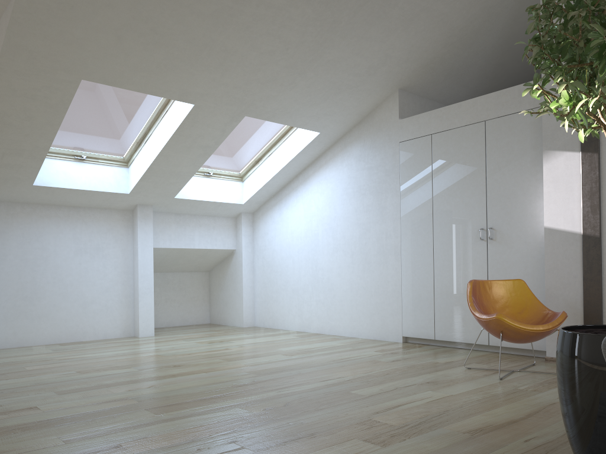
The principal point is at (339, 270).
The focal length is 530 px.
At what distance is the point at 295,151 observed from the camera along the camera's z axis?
6685 millimetres

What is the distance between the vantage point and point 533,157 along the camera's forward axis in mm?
4723

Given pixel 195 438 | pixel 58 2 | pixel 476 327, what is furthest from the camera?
pixel 476 327

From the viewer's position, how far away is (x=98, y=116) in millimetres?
5571

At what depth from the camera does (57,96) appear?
15.1ft

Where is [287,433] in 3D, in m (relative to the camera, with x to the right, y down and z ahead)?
(-0.26, 0.81, 2.61)

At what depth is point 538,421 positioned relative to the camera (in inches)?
108

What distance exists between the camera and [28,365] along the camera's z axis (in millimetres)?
4765

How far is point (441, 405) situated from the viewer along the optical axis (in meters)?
3.11

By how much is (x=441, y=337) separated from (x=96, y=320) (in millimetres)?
4239

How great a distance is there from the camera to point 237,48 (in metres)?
4.64

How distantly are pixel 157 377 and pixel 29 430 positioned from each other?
1373 millimetres

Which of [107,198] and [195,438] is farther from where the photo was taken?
[107,198]

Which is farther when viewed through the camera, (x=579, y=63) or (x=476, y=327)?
(x=476, y=327)

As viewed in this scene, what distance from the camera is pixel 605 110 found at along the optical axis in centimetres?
203

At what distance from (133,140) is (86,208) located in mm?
1119

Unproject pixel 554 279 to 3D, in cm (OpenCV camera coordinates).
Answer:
(182, 7, 444)

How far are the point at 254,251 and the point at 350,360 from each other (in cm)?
366

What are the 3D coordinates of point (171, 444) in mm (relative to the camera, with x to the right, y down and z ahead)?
(-783, 816, 2457)

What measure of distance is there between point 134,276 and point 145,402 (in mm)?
3922

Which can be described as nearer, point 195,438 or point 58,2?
point 195,438

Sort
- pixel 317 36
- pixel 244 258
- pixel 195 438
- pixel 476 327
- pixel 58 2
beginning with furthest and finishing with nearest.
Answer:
pixel 244 258
pixel 476 327
pixel 317 36
pixel 58 2
pixel 195 438

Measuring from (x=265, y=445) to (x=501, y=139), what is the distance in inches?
148
